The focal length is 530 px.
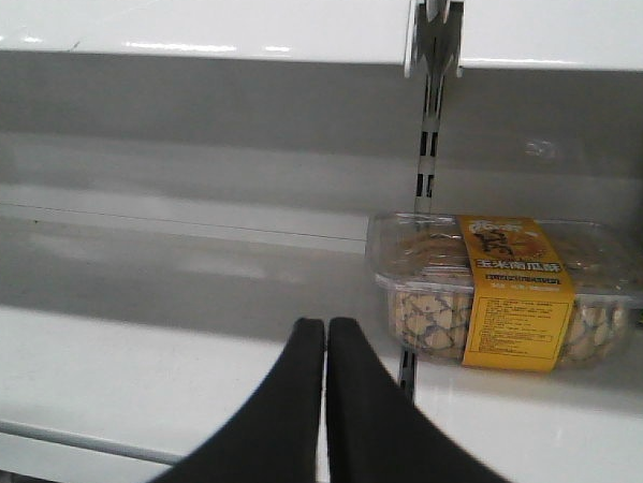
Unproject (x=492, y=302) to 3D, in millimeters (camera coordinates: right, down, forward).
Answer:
(132, 47, 411)

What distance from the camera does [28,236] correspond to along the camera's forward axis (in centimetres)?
70.7

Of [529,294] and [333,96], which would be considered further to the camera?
[333,96]

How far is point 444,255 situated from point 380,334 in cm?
10.5

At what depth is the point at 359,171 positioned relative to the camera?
628 mm

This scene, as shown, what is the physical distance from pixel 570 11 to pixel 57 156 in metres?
0.694

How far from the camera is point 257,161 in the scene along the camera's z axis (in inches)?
25.80

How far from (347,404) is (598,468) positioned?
364mm

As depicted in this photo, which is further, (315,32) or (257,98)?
(257,98)

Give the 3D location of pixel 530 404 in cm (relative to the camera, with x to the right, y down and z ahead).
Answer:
(16.4, 12.8, 42.2)

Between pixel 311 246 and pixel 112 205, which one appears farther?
pixel 112 205

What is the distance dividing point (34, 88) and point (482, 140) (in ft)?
1.837

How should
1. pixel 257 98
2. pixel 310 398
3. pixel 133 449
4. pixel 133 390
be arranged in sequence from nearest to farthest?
1. pixel 310 398
2. pixel 133 449
3. pixel 133 390
4. pixel 257 98

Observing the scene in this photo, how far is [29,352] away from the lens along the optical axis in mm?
493

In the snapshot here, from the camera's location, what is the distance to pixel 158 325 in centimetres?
52.9

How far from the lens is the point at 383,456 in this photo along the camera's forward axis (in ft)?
0.223

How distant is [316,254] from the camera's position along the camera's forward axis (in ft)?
2.171

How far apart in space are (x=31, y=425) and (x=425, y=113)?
46.9 cm

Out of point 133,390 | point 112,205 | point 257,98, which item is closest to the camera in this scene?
point 133,390

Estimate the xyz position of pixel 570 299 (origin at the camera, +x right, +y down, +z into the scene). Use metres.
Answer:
(0.187, 0.044, 0.402)

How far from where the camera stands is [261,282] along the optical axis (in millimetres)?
602

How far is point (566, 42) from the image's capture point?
0.614 ft

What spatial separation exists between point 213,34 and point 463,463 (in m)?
0.220
